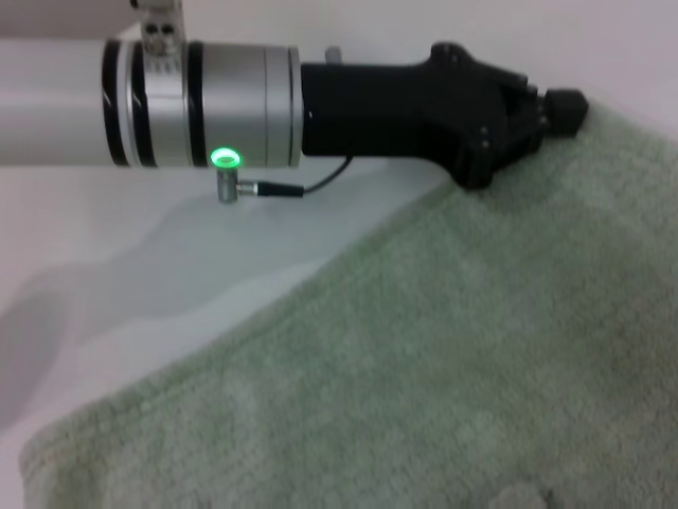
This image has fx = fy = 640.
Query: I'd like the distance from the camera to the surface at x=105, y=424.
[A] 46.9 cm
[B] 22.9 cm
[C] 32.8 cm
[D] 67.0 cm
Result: C
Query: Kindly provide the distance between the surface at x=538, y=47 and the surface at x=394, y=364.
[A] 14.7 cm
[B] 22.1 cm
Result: B
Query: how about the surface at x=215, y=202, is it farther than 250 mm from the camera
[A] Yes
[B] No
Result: A
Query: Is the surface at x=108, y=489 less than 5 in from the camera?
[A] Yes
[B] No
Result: B
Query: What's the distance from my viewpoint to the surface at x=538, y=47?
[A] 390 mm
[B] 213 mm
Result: A
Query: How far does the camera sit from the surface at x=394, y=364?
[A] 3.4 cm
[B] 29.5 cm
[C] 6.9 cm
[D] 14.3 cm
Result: B
